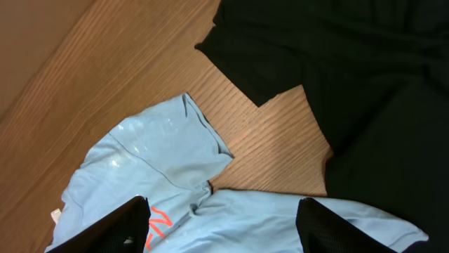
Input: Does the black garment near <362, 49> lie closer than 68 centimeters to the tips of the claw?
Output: Yes.
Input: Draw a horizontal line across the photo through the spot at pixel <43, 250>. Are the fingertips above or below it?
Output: Above.
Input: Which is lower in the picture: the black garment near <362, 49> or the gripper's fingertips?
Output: The gripper's fingertips.
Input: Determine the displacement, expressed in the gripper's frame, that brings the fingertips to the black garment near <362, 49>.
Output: 19.9 centimeters to the right / 3.6 centimeters up / 27.0 centimeters forward.
